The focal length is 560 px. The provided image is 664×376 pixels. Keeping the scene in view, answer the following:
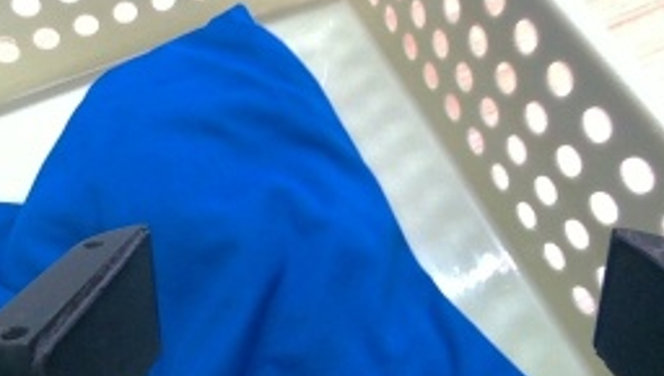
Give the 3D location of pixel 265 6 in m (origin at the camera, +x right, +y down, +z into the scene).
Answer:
(-0.027, -0.075, 0.236)

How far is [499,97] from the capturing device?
6.64 inches

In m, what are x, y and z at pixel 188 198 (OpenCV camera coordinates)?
(-0.042, 0.003, 0.164)

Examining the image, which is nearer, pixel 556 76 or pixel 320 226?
pixel 556 76

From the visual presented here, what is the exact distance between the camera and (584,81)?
0.135 m

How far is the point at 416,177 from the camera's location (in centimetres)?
20.4

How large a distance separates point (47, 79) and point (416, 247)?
15.4 cm

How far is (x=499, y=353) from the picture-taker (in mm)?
157

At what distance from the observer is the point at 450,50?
0.185 m

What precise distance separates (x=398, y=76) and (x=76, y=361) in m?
0.177

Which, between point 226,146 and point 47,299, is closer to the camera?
point 47,299

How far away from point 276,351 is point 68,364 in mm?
93

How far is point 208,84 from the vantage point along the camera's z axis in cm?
18.8

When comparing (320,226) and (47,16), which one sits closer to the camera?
(320,226)

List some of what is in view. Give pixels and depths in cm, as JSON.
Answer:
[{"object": "blue cloth", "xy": [299, 338], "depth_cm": 15.7}, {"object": "basket wall", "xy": [504, 76], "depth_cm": 16.3}]

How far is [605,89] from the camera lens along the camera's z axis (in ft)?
0.427

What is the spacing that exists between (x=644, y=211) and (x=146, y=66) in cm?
16.0

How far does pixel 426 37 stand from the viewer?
196 mm
